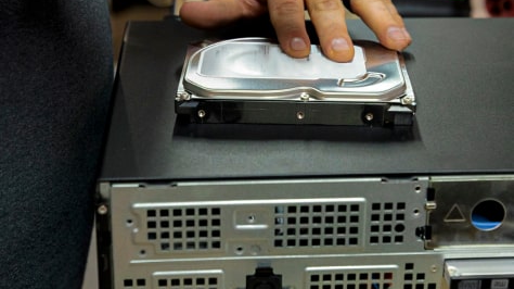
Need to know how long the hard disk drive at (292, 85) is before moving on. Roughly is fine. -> Approximately 15 cm.
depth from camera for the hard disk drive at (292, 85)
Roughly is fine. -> 83 cm from the camera.
